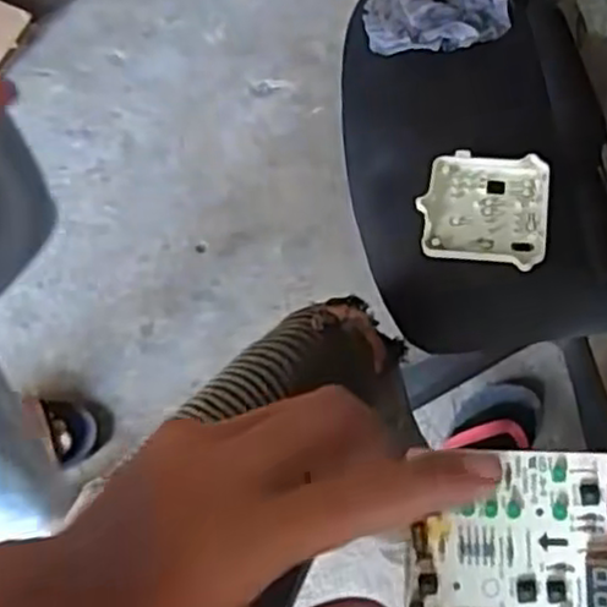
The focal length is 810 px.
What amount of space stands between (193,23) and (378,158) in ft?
3.470

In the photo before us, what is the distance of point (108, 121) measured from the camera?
1536mm

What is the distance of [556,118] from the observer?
69.2 centimetres

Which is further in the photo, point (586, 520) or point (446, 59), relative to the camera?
point (446, 59)

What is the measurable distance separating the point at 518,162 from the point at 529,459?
1.474 ft

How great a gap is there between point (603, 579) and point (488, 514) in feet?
0.142

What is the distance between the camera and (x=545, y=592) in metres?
0.282

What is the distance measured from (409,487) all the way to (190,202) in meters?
1.193

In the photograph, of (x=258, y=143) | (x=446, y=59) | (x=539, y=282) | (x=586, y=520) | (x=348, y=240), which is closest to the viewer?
(x=586, y=520)

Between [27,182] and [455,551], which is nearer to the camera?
[455,551]

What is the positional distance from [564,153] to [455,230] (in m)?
0.121

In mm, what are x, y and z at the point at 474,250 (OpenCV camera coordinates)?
(142, -44, 661)

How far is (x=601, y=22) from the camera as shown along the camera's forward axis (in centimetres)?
65.6

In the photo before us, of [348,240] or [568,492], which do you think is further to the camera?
[348,240]

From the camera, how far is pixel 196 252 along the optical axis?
1.363m

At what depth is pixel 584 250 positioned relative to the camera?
0.635 meters

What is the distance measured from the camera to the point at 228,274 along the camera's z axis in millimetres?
1338

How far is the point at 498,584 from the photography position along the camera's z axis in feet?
0.946

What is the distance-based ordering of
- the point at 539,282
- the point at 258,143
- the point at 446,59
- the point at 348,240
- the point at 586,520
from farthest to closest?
the point at 258,143 → the point at 348,240 → the point at 446,59 → the point at 539,282 → the point at 586,520

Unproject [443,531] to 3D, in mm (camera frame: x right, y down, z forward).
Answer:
(50, 79, 296)

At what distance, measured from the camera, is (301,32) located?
5.356 ft

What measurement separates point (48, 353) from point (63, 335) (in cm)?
3.8

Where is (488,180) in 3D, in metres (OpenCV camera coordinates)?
(0.163, -0.108, 0.691)
